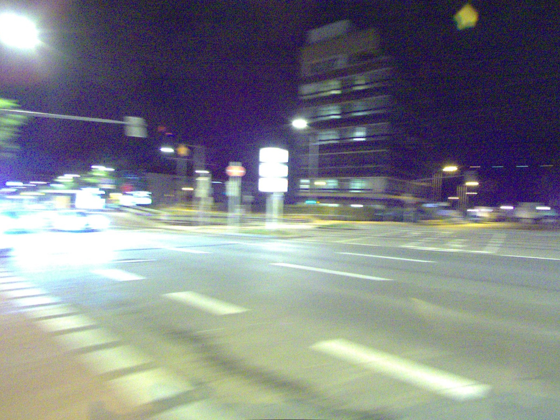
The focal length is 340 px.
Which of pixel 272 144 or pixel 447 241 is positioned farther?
pixel 272 144

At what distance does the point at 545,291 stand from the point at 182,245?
1047cm

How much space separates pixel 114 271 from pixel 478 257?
9398 mm

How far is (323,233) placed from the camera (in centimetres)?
1916

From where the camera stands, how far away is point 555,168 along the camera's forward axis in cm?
3755

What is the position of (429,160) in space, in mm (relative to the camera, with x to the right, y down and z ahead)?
(29624, -9518, 67363)

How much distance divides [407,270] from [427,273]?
19.4 inches

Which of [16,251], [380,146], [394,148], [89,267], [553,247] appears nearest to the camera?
[89,267]

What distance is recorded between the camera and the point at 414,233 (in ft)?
61.7

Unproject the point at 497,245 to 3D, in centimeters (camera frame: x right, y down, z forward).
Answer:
(831, 130, 1290)

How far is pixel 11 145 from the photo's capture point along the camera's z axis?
2494 cm

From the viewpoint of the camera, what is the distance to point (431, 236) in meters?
17.0

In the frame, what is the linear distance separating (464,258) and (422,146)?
211ft

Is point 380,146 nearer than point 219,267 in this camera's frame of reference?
No

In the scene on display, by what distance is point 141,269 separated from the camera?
7.53m

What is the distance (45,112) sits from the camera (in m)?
15.5

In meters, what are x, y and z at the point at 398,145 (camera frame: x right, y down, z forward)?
(18.32, -9.60, 52.61)

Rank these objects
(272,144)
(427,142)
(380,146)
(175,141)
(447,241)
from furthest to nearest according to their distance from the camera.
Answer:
1. (427,142)
2. (380,146)
3. (175,141)
4. (272,144)
5. (447,241)

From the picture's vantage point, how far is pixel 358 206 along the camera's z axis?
47.4 meters

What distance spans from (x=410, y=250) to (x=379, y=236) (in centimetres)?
621

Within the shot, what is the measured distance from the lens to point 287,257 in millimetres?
9413

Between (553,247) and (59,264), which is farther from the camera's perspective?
(553,247)

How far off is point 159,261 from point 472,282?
7.11 m
